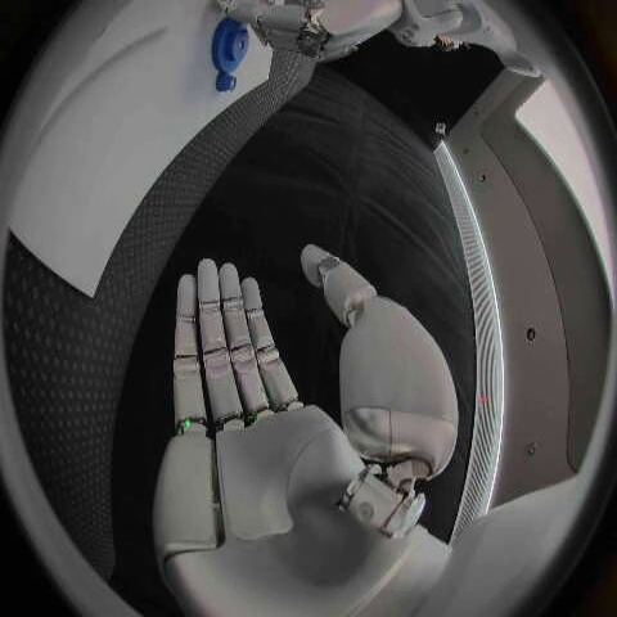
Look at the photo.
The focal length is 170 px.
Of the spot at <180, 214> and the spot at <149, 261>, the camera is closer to the spot at <149, 261>.
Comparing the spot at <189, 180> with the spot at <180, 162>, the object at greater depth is the spot at <189, 180>.
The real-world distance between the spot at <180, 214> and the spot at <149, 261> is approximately 7 cm.
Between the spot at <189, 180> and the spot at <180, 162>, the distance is 3 cm.
